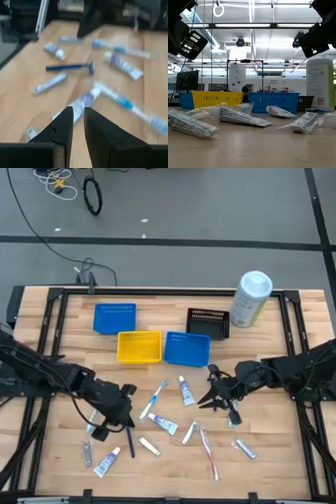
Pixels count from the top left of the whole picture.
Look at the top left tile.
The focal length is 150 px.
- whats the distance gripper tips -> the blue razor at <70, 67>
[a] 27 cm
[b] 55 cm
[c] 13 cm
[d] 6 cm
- a
